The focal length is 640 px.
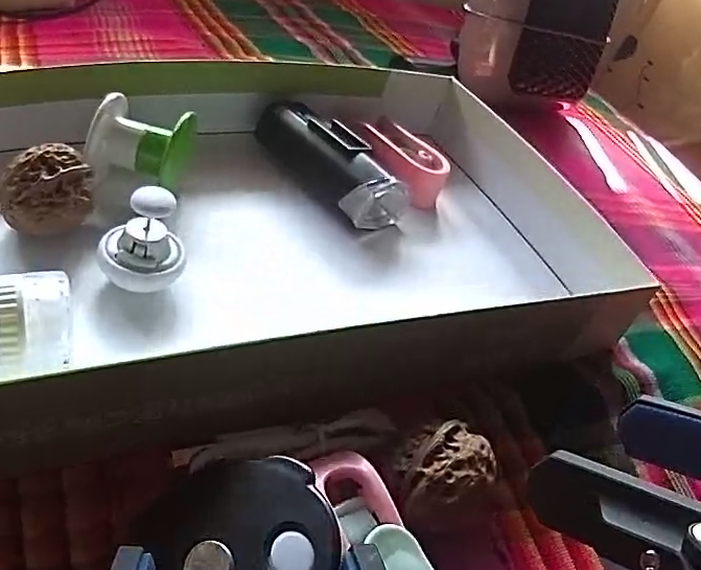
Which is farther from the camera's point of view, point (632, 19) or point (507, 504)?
point (632, 19)

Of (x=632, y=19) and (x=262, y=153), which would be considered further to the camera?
(x=632, y=19)

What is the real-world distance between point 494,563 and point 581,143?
334 millimetres

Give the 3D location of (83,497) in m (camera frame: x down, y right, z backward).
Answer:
(0.047, -0.061, -0.131)

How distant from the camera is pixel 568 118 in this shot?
1.466 ft

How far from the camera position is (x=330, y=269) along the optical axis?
21.9cm

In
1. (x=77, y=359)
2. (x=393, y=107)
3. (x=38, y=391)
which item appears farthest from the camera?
(x=393, y=107)

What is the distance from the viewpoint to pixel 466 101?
297 millimetres

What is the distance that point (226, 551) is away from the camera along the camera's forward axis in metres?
0.110

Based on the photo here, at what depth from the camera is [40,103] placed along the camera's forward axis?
21.3 cm

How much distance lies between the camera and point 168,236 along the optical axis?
0.181m

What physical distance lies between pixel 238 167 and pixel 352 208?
51 mm

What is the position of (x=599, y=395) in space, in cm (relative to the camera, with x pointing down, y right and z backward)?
(3.6, 9.0, -21.6)

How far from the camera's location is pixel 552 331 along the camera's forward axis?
0.200 metres

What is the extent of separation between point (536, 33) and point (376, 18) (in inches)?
6.73

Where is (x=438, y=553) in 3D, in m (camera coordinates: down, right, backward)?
(0.066, 0.024, -0.150)

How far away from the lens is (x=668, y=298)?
0.289 metres

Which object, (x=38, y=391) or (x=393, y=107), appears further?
(x=393, y=107)

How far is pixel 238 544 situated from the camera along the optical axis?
0.367 ft

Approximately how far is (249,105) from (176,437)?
161 mm

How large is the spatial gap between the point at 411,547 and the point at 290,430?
0.042m

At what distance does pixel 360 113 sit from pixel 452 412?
0.518ft

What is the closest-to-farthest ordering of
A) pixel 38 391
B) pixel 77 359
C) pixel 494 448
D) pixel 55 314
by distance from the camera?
pixel 38 391, pixel 55 314, pixel 77 359, pixel 494 448
